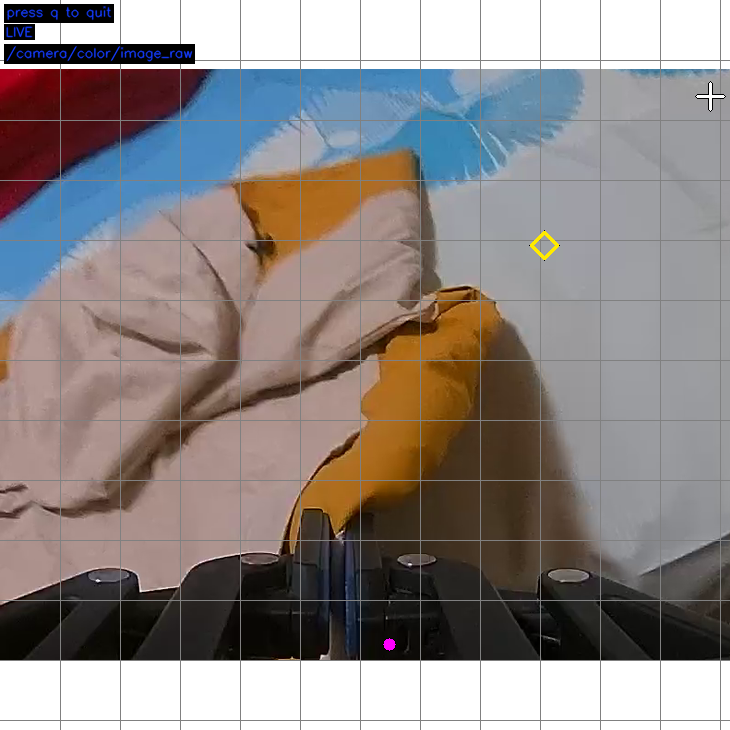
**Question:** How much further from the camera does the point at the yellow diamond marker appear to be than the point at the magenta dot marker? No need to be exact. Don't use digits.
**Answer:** Forty centimetres.

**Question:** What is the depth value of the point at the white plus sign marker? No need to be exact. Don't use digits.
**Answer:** Fifty-four centimetres.

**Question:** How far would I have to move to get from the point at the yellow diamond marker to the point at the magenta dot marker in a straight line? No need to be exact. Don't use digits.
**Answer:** Forty-four centimetres.

